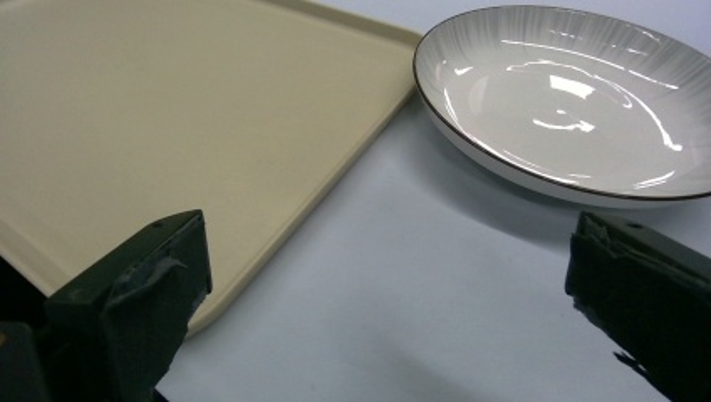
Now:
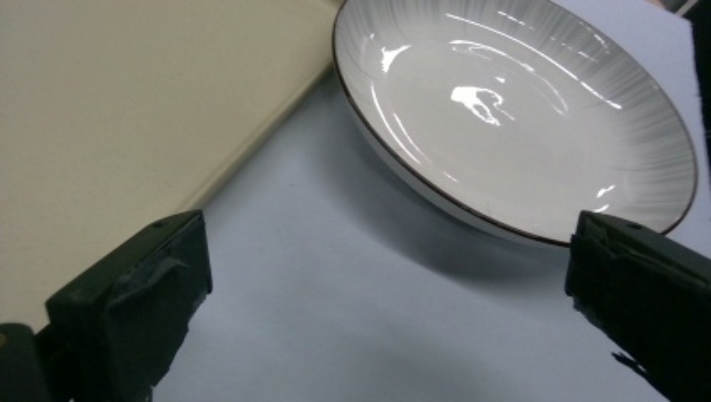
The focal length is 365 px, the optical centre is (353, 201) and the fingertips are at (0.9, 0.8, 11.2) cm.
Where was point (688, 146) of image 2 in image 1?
out of view
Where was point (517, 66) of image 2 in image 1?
[579, 73]
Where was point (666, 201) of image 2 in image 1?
out of view
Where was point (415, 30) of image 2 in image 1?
[479, 57]
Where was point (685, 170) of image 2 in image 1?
out of view
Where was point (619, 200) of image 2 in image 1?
[692, 172]
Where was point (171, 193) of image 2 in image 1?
[295, 195]
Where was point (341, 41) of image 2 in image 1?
[420, 69]
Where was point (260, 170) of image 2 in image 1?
[364, 169]
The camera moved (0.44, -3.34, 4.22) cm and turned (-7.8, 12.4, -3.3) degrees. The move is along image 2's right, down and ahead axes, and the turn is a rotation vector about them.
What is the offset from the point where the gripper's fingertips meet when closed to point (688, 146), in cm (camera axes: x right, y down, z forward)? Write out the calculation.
Match in image 1: out of view, so can't triangulate
Estimated depth ≈ 17.9 cm
Right of the camera ≈ 16.6 cm
Down from the camera ≈ -2.7 cm
Offset = (right, down, depth) − fingertips = (16.6, -2.7, 17.9) − (0.9, 0.8, 11.2) = (15.7, -3.5, 6.7) cm
Between the fingers? no
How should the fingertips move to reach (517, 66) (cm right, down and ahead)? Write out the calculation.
Match in image 1: (579, 73)
Lens distortion: small
Corrected for the turn = (579, 73) rotated by (7.8, -12.4, 3.3) degrees = (498, 42)
Parallax in y = 42 − 66 = -24 px
Pixels from centre = 42 − 201 = -159 px
Depth = (focal length × move down − pixels from centre × move ahead) ÷ parallax = (365 × (-3.34) − (-159) × 4.22) ÷ (-24) = (-1219.1 − (-670.98)) ÷ (-24) = -548.12 ÷ (-24) = 22.8 cm
Right of the camera = (x − centre x) × depth ÷ focal length = (517 − 353) × 22.8 ÷ 365 = 10.2 cm
Down from the camera = (y − centre y) × depth ÷ focal length = (66 − 201) × 22.8 ÷ 365 = -8.4 cm
Offset = (right, down, depth) − fingertips = (10.2, -8.4, 22.8) − (0.9, 0.8, 11.2) = (9.3, -9.2, 11.6) cm
Between the fingers? no
